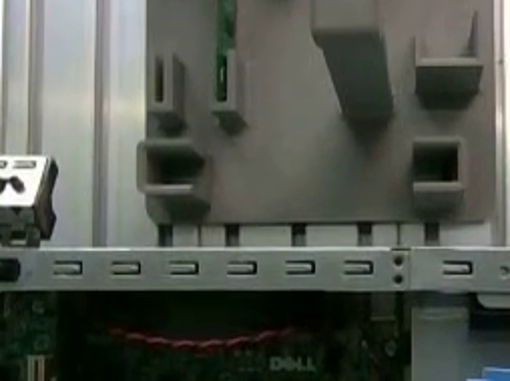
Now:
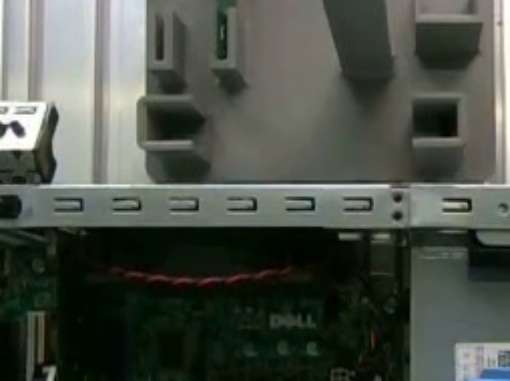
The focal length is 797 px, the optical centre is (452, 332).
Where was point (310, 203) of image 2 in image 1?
[310, 266]
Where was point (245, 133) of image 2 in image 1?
[245, 173]
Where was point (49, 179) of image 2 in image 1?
[48, 234]
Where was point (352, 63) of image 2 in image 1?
[352, 104]
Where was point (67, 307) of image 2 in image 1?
[66, 354]
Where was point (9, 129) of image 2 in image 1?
[8, 184]
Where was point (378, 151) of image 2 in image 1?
[378, 191]
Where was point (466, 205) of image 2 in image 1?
[467, 268]
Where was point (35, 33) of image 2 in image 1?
[34, 72]
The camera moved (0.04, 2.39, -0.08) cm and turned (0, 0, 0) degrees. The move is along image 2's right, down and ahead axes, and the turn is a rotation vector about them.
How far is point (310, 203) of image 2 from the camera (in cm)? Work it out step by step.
In image 1: (310, 266)
Lens distortion: small
Without the rotation = (310, 266) rotated by (0, 0, 0) degrees = (310, 266)
Disparity in y = 266 - 203 = 63 px
Pixels from centre = 266 - 332 = -66 px
Depth = (focal length * move down - pixels from centre * move ahead) / disparity = (797 * 2.39 - (-66) * (-0.08)) / 63 = (1904.83 - 5.28) / 63 = 1899.55 / 63 = 30.2 cm
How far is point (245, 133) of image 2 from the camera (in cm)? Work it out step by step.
In image 1: (245, 173)
Lens distortion: small
Without the rotation = (245, 173) rotated by (0, 0, 0) degrees = (245, 173)
Disparity in y = 173 - 133 = 40 px
Pixels from centre = 173 - 332 = -159 px
Depth = (focal length * move down - pixels from centre * move ahead) / disparity = (797 * 2.39 - (-159) * (-0.08)) / 40 = (1904.83 - 12.72) / 40 = 1892.11 / 40 = 47.3 cm
